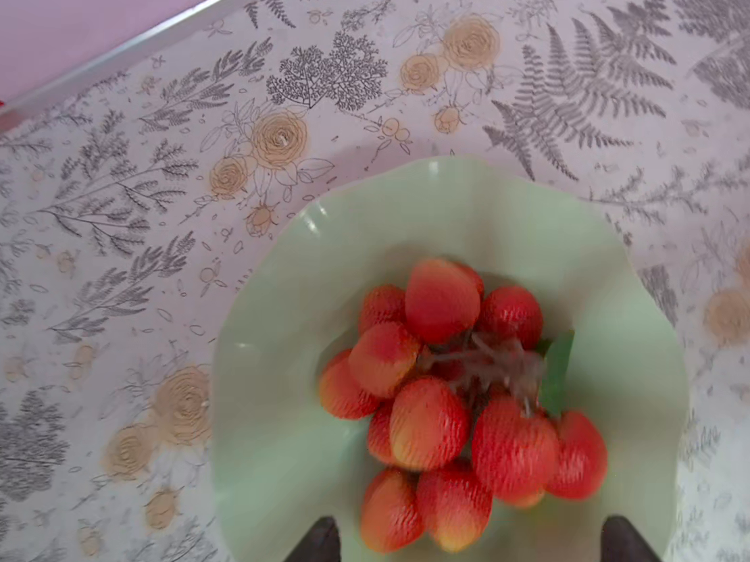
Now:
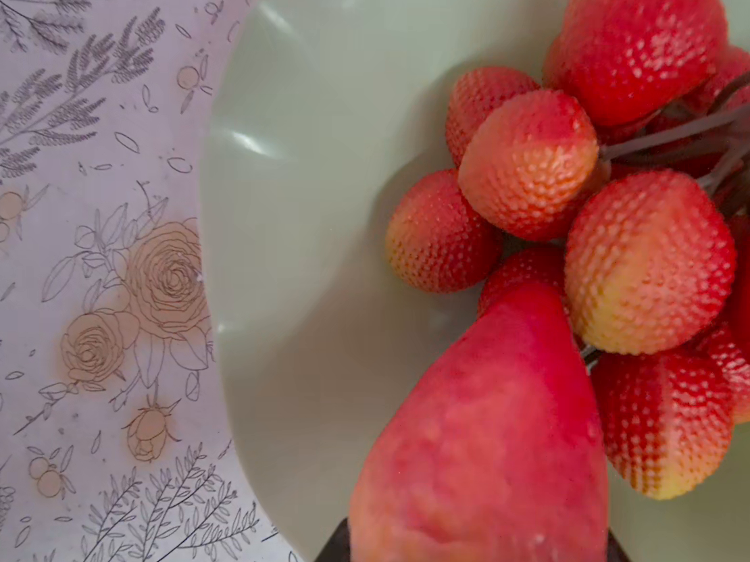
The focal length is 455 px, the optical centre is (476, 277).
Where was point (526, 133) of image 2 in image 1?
[376, 353]
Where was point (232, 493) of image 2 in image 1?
[214, 551]
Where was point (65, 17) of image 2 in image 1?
[133, 236]
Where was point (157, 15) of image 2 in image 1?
[191, 235]
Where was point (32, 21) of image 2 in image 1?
[111, 237]
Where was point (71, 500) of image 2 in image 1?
[104, 557]
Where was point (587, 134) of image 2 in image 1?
[410, 344]
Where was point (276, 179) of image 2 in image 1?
[253, 359]
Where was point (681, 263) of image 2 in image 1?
[440, 416]
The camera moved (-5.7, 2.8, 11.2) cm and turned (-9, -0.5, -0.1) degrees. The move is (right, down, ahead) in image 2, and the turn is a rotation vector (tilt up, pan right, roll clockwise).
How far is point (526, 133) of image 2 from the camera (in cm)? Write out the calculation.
Same point in image 1: (376, 353)
Lens distortion: small, but non-square pixels can throw off triangulation
Depth: about 11.0 cm
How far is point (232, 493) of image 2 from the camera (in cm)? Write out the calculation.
Same point in image 1: (214, 551)
Lens distortion: small, but non-square pixels can throw off triangulation
Depth: about 17.6 cm
